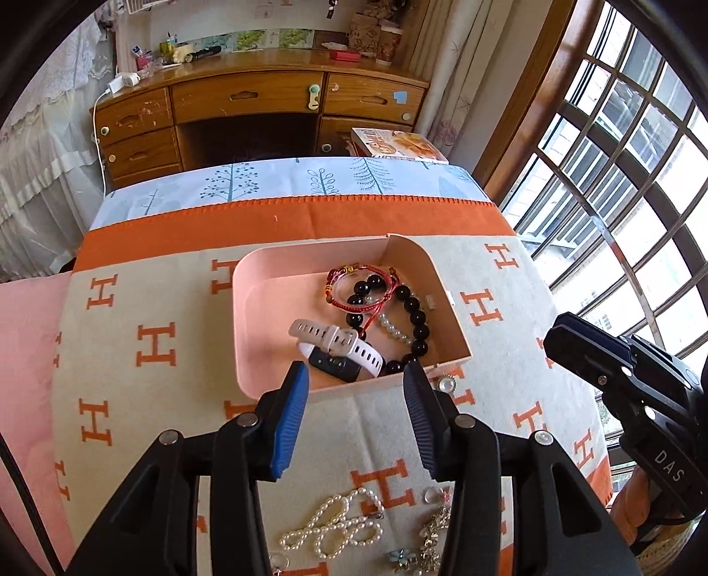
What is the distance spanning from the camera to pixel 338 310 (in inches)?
10.16

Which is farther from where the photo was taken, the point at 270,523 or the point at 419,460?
the point at 419,460

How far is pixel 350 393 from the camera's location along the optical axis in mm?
205

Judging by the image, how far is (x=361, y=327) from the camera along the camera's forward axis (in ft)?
0.795

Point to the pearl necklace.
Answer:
(336, 527)

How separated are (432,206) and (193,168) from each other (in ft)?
3.168

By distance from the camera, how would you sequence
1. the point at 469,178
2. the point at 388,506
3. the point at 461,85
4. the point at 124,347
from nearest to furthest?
the point at 388,506 < the point at 124,347 < the point at 469,178 < the point at 461,85

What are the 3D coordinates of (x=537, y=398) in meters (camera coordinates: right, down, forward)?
(0.211, 0.112, 0.244)

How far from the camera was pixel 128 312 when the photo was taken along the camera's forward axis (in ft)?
0.703

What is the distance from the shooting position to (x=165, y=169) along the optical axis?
2.452 feet

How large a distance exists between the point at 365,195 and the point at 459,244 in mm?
145

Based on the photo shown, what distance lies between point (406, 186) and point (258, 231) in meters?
0.237

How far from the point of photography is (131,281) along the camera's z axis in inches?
9.14

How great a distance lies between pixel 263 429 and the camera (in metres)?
0.075

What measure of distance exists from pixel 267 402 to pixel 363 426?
0.142m

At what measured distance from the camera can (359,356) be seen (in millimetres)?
183

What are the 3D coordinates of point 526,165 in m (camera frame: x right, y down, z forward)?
(0.558, -0.434, 0.660)

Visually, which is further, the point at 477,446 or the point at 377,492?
the point at 377,492
